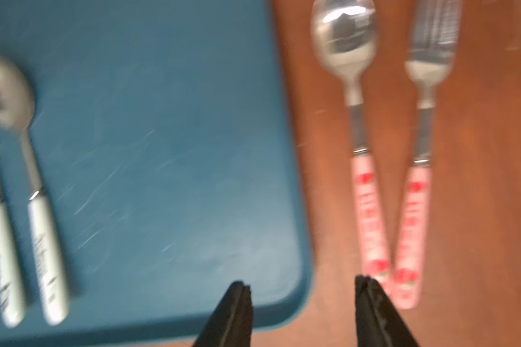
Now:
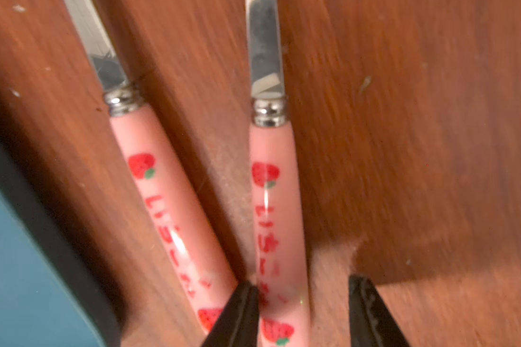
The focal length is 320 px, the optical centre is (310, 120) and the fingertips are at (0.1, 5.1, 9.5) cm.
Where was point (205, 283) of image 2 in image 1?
[381, 243]
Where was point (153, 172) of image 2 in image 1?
[372, 182]
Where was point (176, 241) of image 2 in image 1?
[372, 218]
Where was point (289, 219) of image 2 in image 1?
[426, 210]
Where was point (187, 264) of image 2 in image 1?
[374, 231]
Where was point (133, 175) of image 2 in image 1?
[359, 182]
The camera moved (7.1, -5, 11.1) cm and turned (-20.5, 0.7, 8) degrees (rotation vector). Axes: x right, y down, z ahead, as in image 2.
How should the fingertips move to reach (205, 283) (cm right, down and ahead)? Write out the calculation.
Same point in image 1: (381, 243)
Lens distortion: small
Corrected for the turn = (381, 243) rotated by (20.5, -0.7, -8) degrees = (380, 113)
Parallax in x = 380 - 205 = 175 px
Pixels from centre = 380 - 310 = 70 px
Depth = (focal length × move right - pixels from centre × move ahead) / parallax = (320 × 7.1 - 70 × 11.1) / 175 = (2272 - 777) / 175 = 1495 / 175 = 8.5 cm
Right of the camera ≈ -2.8 cm
Down from the camera ≈ 4.1 cm
From the fingertips = (right, down, depth) - fingertips = (-2.8, 4.1, 8.5) - (0.1, 5.1, 9.5) = (-2.9, -1.0, -1.0) cm
If I closed now, would that point be between the fingertips? maybe
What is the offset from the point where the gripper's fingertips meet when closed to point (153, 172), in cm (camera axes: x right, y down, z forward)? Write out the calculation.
Same point in image 1: (372, 182)
Lens distortion: small
Corrected for the turn = (372, 182) rotated by (20.5, -0.7, -8) degrees = (368, 58)
Parallax in x = 368 - 153 = 215 px
Pixels from centre = 368 - 310 = 58 px
Depth = (focal length × move right - pixels from centre × move ahead) / parallax = (320 × 7.1 - 58 × 11.1) / 215 = (2272 - 643.8) / 215 = 1628.2 / 215 = 7.6 cm
Right of the camera = (x - centre x) × depth / focal length = (153 - 310) × 7.6 / 320 = -3.7 cm
Down from the camera = (y - centre y) × depth / focal length = (172 - 120) × 7.6 / 320 = 1.2 cm
From the fingertips = (right, down, depth) - fingertips = (-3.7, 1.2, 7.6) - (0.1, 5.1, 9.5) = (-3.8, -3.9, -1.9) cm
If I closed now, would that point be between the fingertips? no
